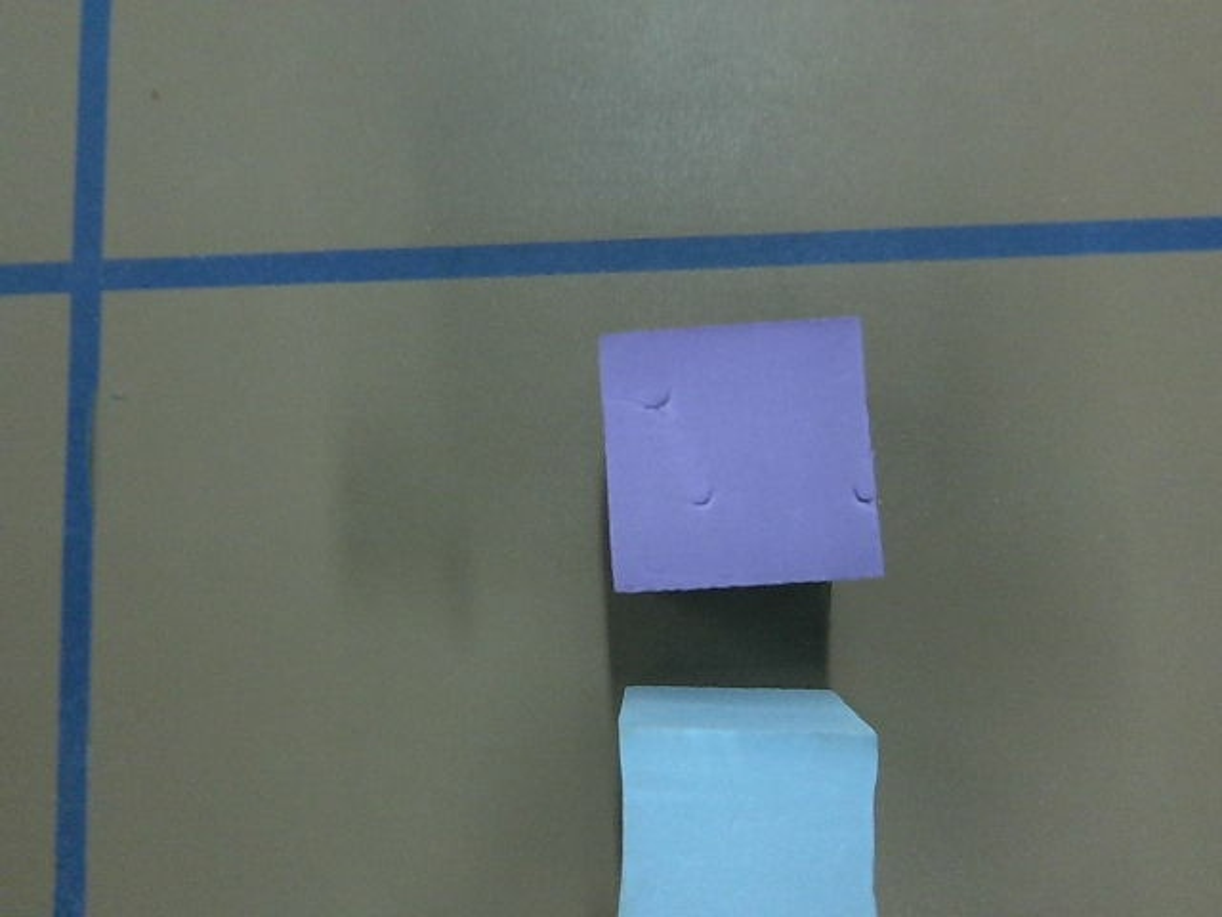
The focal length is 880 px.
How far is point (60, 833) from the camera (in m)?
0.27
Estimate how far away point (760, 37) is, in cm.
27.3
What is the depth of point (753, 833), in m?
0.20
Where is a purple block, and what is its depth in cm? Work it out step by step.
Position in the image: (739, 459)
Opposite edges: (607, 464), (870, 446)
Size in pixels = √((870 - 607)² + (464 - 446)²) = 264 px
Real size ≈ 6.0 cm
Depth = focal length × real size / size in pixels = 880 × 6.0 / 264 = 20.0 cm
